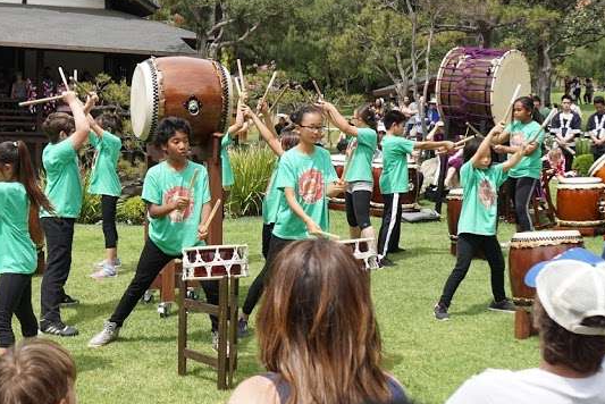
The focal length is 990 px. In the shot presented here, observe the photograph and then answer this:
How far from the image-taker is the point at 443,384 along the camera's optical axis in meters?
6.44

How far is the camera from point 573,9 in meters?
37.7

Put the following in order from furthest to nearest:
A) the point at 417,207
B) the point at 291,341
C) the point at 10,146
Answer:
the point at 417,207
the point at 10,146
the point at 291,341

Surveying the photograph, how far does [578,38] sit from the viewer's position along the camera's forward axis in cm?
4015

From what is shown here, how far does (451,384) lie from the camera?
6.44 m

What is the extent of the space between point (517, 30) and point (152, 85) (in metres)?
28.4

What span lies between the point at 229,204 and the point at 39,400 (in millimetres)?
12567

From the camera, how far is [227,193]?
14.3 meters

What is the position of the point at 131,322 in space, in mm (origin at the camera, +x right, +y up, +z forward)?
(-1390, -984, 7992)

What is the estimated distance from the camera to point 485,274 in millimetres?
10612

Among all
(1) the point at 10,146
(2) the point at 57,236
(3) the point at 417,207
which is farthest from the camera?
(3) the point at 417,207

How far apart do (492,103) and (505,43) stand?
1998 cm

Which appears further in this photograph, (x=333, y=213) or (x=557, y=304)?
(x=333, y=213)

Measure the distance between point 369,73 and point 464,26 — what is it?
4031 millimetres

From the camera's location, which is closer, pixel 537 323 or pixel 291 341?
pixel 291 341

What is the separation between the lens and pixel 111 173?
1014 centimetres

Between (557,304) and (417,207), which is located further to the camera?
(417,207)

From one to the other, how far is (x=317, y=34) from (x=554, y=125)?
12449 mm

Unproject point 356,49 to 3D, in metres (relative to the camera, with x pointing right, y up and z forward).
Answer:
(1.51, 4.29, 28.21)

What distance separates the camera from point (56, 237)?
7.86 meters

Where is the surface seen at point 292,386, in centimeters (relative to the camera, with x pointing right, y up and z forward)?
(-2, -43, 231)

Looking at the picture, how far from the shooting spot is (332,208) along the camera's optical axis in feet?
51.8

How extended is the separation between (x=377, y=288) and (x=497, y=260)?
5.16ft
